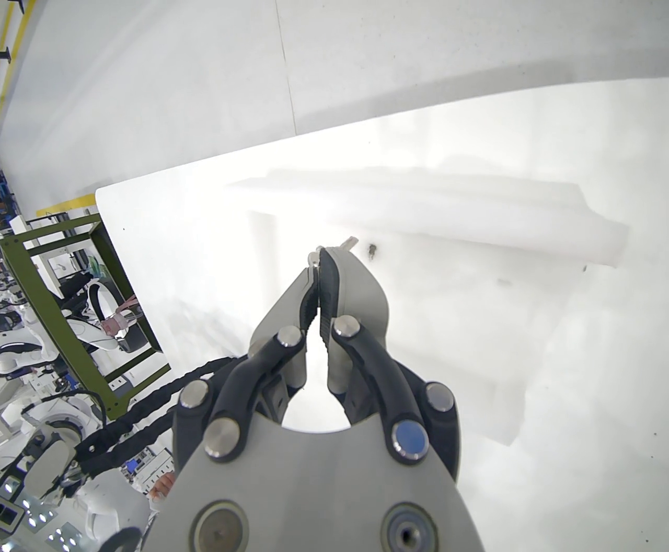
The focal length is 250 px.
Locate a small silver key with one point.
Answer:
(349, 241)

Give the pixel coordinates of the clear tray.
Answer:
(471, 260)

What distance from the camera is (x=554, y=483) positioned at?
0.20 m

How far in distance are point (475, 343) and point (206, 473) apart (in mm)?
192

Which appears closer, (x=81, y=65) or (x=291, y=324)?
(x=291, y=324)

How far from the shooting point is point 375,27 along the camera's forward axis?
61.5cm

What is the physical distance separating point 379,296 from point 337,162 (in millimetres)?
136

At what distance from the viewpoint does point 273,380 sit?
0.08 metres

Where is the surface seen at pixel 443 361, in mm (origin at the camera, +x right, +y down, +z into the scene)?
(99, 78, 200)

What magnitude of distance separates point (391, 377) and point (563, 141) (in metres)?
0.15

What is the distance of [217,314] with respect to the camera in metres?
0.42

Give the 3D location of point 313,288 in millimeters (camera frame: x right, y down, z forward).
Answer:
(-5, 10, 112)

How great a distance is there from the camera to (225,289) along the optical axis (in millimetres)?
371

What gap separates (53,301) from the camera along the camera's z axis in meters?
0.74

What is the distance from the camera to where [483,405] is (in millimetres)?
204

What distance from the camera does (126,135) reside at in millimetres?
1377

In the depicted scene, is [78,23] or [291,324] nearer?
[291,324]

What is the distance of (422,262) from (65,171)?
319.5 centimetres

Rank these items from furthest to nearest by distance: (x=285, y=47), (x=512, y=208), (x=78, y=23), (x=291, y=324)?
(x=78, y=23) > (x=285, y=47) > (x=512, y=208) > (x=291, y=324)
